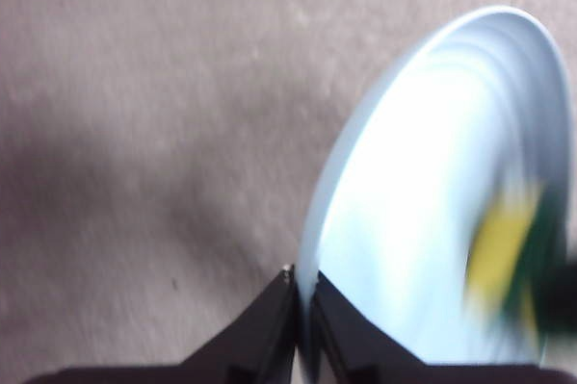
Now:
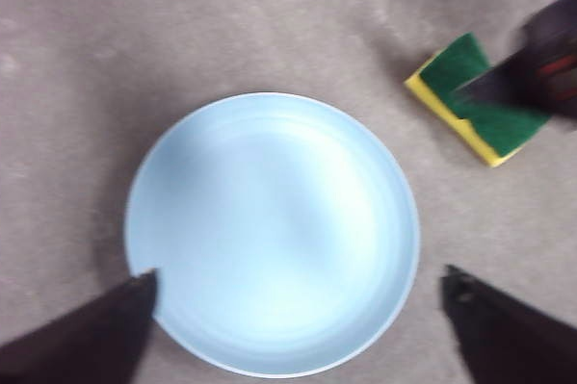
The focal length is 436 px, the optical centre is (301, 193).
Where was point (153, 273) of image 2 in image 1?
on the gripper
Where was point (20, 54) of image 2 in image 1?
out of view
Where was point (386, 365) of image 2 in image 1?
out of view
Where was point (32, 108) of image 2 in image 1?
out of view
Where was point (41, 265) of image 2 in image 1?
out of view
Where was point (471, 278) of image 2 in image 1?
on the gripper
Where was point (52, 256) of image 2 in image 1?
out of view
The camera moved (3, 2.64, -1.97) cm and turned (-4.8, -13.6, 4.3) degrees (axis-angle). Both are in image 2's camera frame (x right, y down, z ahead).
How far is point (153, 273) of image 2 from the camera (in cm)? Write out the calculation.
Match in image 1: it moves with the camera, so can't triangulate
Depth by eye ≈ 12.4 cm
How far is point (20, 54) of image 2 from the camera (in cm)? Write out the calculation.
Match in image 1: out of view, so can't triangulate
Depth by eye ≈ 34.4 cm
